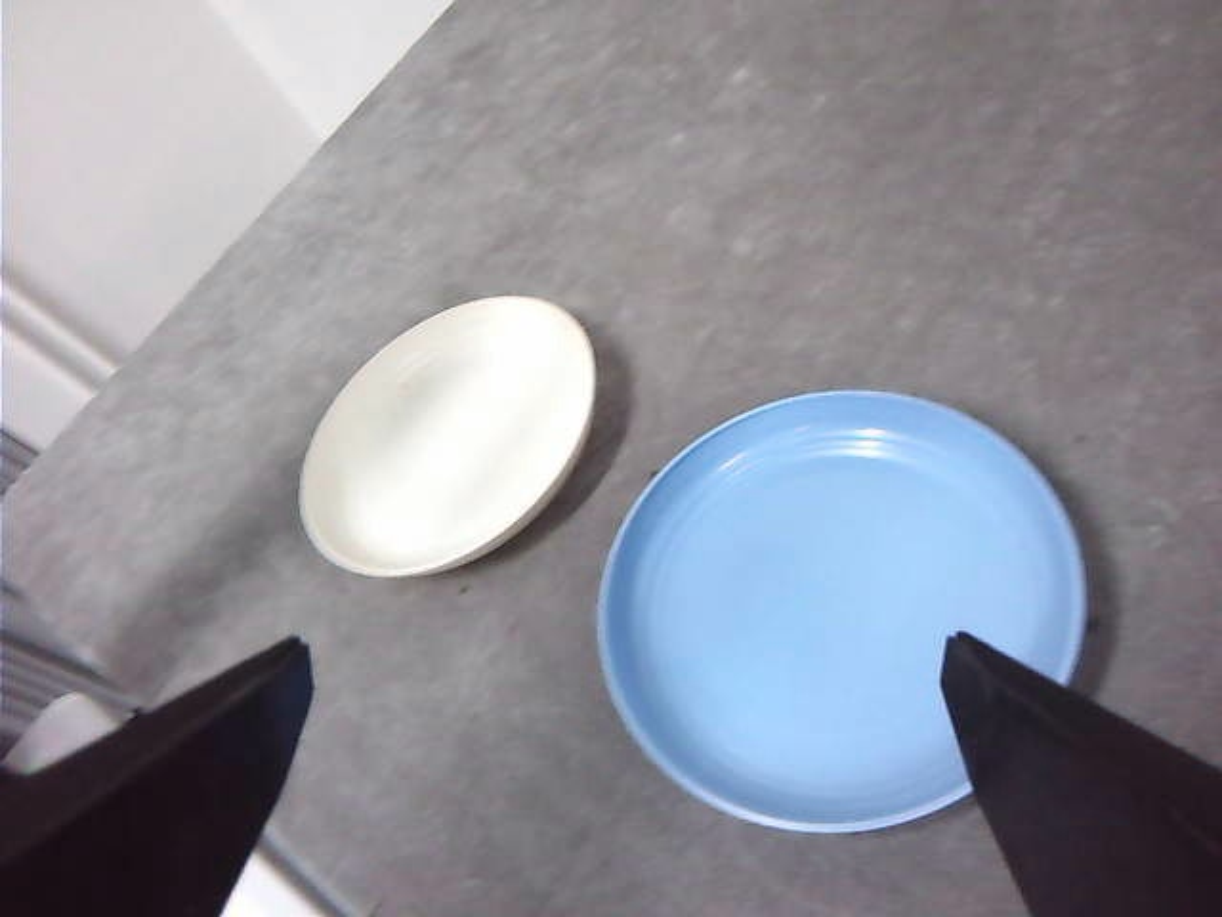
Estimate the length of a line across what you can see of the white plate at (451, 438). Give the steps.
Real size ≈ 19.7 cm
Opposite edges: (320, 551), (579, 329)
Size in pixels = √((579 - 320)² + (551 - 329)²) = 341 px
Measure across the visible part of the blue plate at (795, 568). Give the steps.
Real size ≈ 19.7 cm
Opposite edges: (679, 784), (990, 432)
Size in pixels = √((990 - 679)² + (784 - 432)²) = 470 px
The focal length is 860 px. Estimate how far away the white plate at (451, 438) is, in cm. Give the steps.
Depth = focal length · real size / size in pixels = 860 · 19.7 / 341 = 49.7 cm
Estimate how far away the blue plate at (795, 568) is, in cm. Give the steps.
Depth = focal length · real size / size in pixels = 860 · 19.7 / 470 = 36.0 cm
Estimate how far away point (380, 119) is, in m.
0.83
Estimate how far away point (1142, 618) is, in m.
0.33
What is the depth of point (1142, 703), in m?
0.32
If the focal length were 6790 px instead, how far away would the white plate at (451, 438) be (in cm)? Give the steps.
Depth = focal length · real size / size in pixels = 6790 · 19.7 / 341 = 392.3 cm
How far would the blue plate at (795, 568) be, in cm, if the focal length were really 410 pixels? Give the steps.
Depth = focal length · real size / size in pixels = 410 · 19.7 / 470 = 17.2 cm
